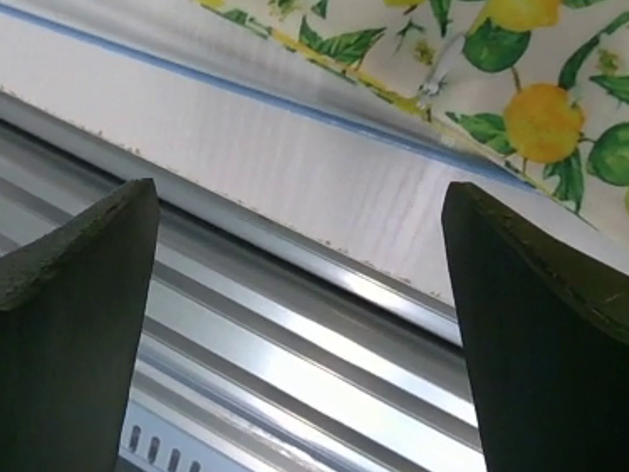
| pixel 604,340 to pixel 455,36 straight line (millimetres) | 129 |
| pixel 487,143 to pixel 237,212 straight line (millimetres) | 92 |
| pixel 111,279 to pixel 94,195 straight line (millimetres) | 158 |
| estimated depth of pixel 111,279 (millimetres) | 113 |
